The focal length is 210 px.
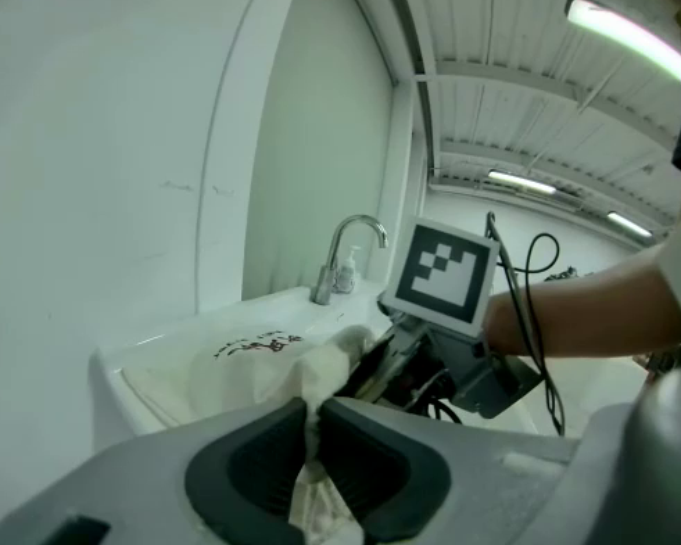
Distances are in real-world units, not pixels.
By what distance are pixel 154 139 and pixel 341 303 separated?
58.3 centimetres

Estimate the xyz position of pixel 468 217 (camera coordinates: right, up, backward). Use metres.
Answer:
(2.733, 1.218, -4.223)

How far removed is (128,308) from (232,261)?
182 millimetres

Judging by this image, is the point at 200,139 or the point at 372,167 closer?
the point at 200,139

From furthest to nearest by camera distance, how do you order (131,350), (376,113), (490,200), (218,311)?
(490,200), (376,113), (218,311), (131,350)

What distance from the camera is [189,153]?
22.9cm

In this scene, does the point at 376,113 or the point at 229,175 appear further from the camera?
the point at 376,113

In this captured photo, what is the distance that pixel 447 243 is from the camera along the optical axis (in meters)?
0.131

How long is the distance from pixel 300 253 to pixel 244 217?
1.513ft

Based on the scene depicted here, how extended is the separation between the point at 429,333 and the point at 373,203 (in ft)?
5.075

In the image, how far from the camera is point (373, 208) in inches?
61.68

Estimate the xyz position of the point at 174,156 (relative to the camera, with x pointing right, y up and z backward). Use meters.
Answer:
(-0.211, 0.162, -0.210)

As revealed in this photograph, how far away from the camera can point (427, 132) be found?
2.845m

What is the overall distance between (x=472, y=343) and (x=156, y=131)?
38.5cm

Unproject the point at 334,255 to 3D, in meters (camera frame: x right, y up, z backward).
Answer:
(-0.015, 0.046, -0.577)

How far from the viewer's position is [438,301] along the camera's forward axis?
0.125m

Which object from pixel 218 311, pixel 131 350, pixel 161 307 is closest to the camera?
pixel 131 350

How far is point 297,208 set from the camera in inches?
28.98

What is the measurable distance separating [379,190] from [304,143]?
1051 mm

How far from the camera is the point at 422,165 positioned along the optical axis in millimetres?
2859

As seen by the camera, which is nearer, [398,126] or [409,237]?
[409,237]

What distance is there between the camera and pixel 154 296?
22.0cm

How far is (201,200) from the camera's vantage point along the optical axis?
264 mm
